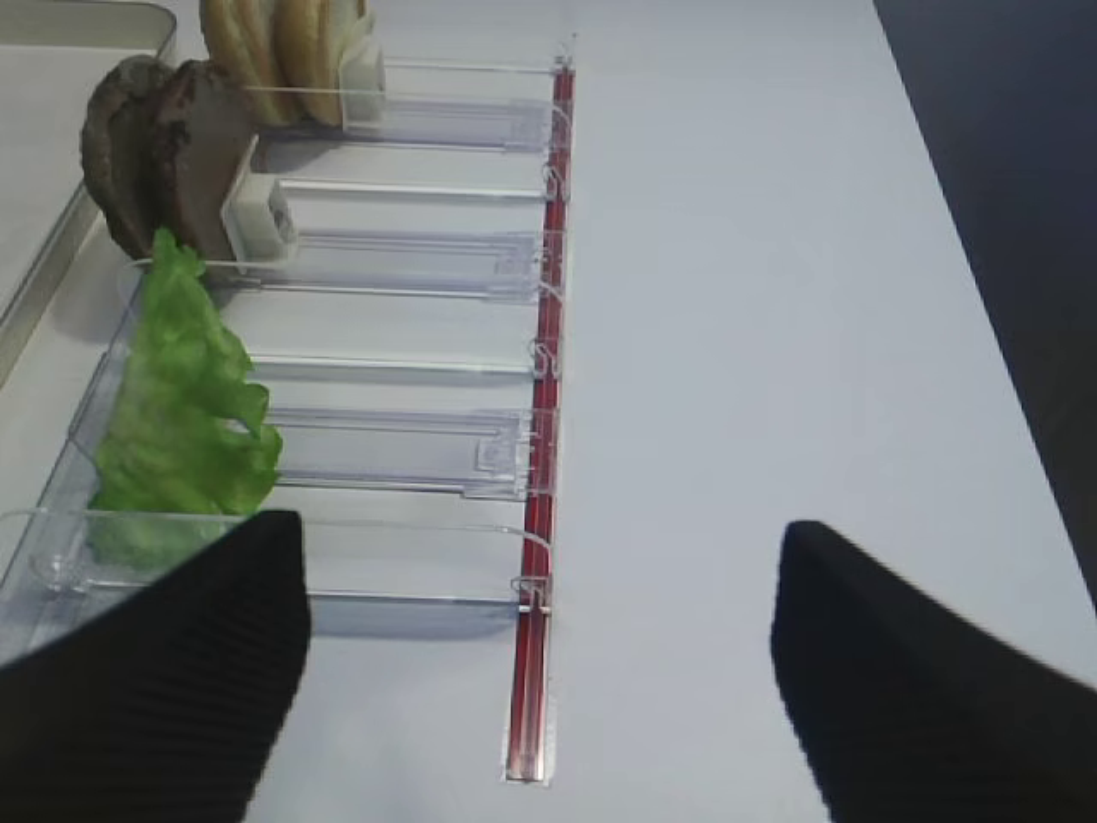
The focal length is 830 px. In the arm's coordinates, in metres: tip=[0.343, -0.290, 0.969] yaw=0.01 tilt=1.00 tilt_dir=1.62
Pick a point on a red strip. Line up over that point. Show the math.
Red strip: pixel (527, 698)
Where the gripper would land: (575, 793)
Offset right in the picture ≈ -0.016 m
Offset up in the picture ≈ 0.029 m
Picture right, in the arm's axes = (cos(yaw), sin(yaw)) = (cos(0.01), sin(0.01)) = (1.000, 0.010)
Picture up, in the arm's axes = (-sin(yaw), cos(yaw)) = (-0.010, 1.000)
Move = offset right * picture right + offset up * picture up = -0.016 * (1.000, 0.010) + 0.029 * (-0.010, 1.000) = (-0.016, 0.029) m
Goal = tip + move = (0.343, -0.290) + (-0.016, 0.029) = (0.327, -0.261) m
Distance to move = sqrt((-0.016)^2 + 0.029^2) = 0.033 m
Lined up already (within 0.02 m)? 0.033 >= 0.02, so no
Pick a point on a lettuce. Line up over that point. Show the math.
Lettuce: pixel (189, 446)
Where the gripper would land: (575, 793)
Offset right in the picture ≈ -0.125 m
Offset up in the picture ≈ 0.095 m
Picture right, in the arm's axes = (cos(yaw), sin(yaw)) = (cos(0.01), sin(0.01)) = (1.000, 0.010)
Picture up, in the arm's axes = (-sin(yaw), cos(yaw)) = (-0.010, 1.000)
Move = offset right * picture right + offset up * picture up = -0.125 * (1.000, 0.010) + 0.095 * (-0.010, 1.000) = (-0.126, 0.094) m
Goal = tip + move = (0.343, -0.290) + (-0.126, 0.094) = (0.217, -0.196) m
Distance to move = sqrt((-0.126)^2 + 0.094^2) = 0.157 m
Lined up already (within 0.02 m)? 0.157 >= 0.02, so no
